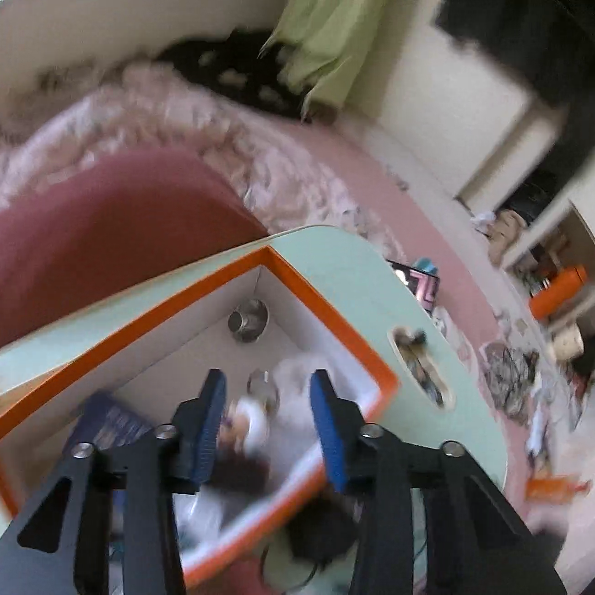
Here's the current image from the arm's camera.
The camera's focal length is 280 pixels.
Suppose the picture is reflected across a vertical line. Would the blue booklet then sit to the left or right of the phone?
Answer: right
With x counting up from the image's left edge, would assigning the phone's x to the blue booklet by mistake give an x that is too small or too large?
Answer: too large
